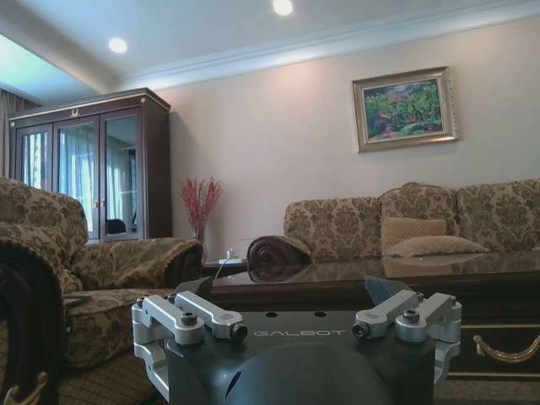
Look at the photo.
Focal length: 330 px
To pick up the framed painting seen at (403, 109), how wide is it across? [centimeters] It measures about 77.4 centimeters.
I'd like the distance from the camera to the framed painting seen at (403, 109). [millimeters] I'd say 2778 millimeters.
